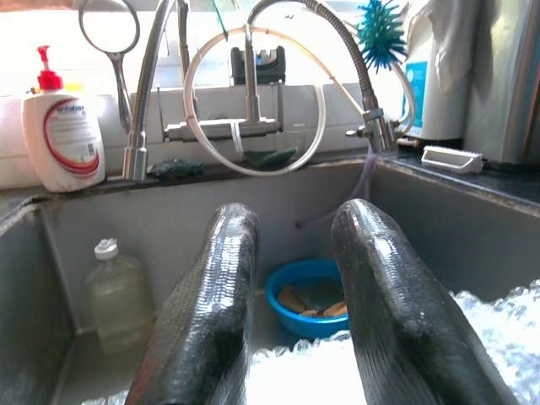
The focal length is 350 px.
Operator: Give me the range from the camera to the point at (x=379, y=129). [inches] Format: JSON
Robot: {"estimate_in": 16.4}
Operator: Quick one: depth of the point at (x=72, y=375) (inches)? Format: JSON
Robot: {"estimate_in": 17.6}
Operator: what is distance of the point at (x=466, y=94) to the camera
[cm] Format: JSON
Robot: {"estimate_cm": 49.8}
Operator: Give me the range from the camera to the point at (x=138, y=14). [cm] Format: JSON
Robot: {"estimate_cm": 50.0}
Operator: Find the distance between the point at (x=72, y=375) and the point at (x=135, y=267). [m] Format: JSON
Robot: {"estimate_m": 0.157}
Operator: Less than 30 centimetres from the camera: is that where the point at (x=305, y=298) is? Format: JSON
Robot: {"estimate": false}
